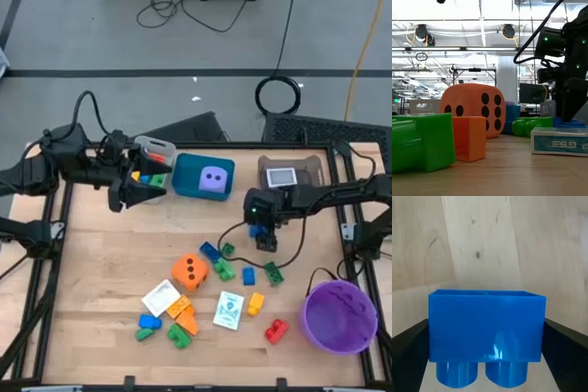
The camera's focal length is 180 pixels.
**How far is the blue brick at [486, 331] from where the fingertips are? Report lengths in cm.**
1.7 cm

